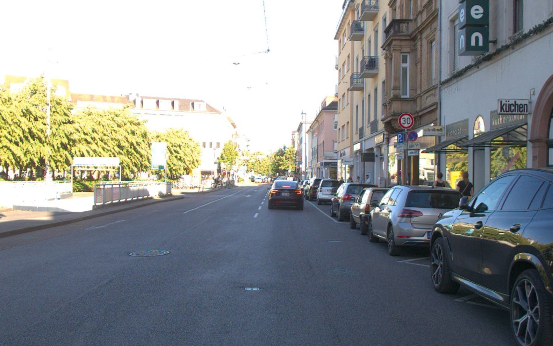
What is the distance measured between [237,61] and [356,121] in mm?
18476

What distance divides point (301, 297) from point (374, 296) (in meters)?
0.99

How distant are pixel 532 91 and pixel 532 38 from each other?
4.50 ft

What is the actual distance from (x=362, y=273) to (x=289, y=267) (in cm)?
125

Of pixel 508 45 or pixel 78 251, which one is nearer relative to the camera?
pixel 78 251

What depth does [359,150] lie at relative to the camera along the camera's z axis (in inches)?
1880

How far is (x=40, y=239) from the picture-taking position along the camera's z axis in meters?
14.1

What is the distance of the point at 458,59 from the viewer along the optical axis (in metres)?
22.2

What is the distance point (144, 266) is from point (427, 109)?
18.9 meters

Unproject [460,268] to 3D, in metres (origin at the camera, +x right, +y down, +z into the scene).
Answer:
(2.33, 1.16, 7.20)

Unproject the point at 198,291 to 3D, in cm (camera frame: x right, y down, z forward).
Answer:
(-104, 149, 745)

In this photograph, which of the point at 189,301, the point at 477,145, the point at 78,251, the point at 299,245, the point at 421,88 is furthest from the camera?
the point at 421,88

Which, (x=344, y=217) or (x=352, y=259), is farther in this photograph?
(x=344, y=217)

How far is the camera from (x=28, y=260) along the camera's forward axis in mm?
10278

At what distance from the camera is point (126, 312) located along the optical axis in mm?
6233

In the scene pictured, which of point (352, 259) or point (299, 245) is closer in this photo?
point (352, 259)

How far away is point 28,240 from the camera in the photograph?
13.7 metres

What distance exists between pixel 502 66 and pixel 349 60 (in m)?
39.7

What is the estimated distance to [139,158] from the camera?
56251 millimetres

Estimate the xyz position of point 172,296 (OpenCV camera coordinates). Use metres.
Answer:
(-1.30, 1.48, 7.05)

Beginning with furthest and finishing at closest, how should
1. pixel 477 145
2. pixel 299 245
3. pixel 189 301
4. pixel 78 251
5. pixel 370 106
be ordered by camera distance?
pixel 370 106
pixel 477 145
pixel 299 245
pixel 78 251
pixel 189 301

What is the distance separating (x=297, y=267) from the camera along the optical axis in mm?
9609

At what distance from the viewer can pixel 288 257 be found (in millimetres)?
10714
